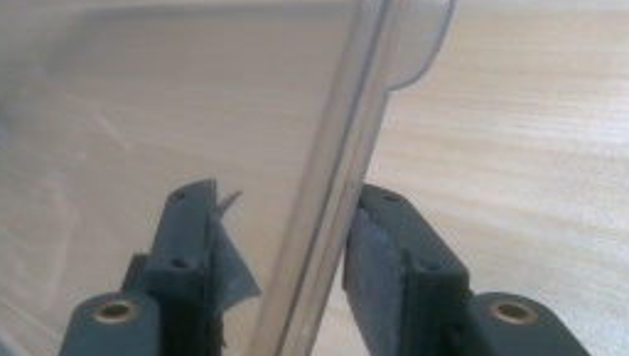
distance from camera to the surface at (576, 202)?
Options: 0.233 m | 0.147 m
0.147 m
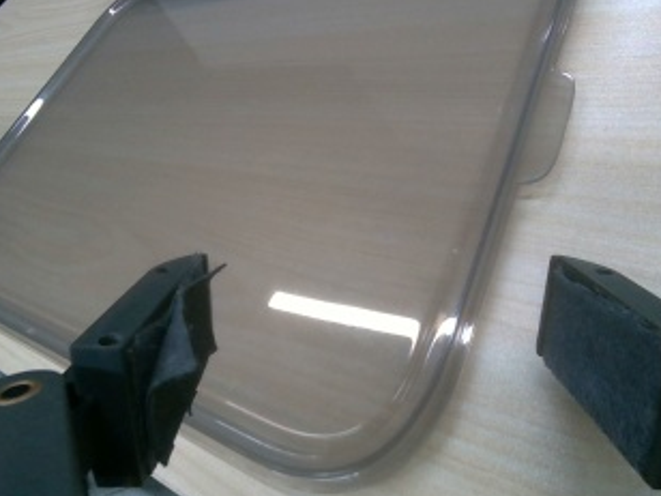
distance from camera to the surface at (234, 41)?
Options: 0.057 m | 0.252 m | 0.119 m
0.252 m
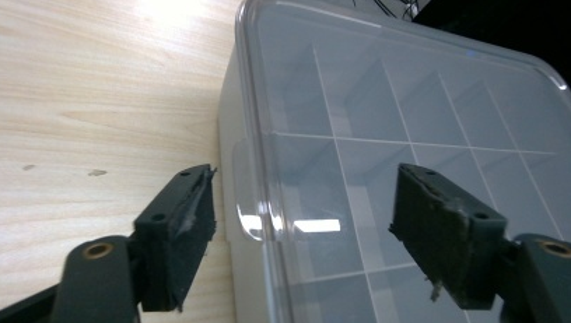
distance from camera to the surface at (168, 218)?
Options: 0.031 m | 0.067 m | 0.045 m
0.067 m
